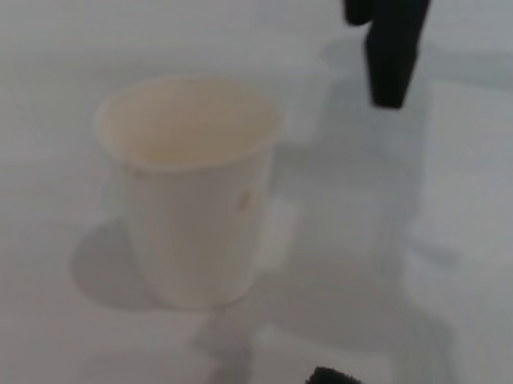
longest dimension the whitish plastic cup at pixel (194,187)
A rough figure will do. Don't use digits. nine centimetres
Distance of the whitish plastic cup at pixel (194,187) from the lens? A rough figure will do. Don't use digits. twenty-three centimetres
